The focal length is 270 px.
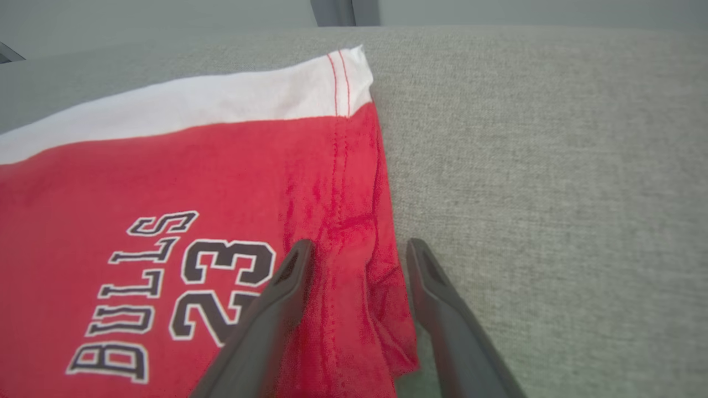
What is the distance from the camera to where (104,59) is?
221 millimetres

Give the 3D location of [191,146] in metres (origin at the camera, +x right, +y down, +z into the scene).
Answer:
(-0.071, -0.032, 0.118)

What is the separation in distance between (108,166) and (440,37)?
17.4 centimetres

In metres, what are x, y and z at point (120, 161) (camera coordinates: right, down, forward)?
(-0.104, -0.026, 0.118)

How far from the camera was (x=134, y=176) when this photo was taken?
11.4cm

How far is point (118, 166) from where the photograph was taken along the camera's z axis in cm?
11.7

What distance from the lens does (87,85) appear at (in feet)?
0.667

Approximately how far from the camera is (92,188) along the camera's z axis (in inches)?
4.52

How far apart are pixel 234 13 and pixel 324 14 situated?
17.9cm

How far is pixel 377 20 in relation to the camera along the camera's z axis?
0.434 m

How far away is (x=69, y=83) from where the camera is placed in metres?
0.211

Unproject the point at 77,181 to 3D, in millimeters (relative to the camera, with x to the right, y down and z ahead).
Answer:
(-123, -18, 116)

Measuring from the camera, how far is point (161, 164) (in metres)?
0.115

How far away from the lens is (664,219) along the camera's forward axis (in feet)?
0.271
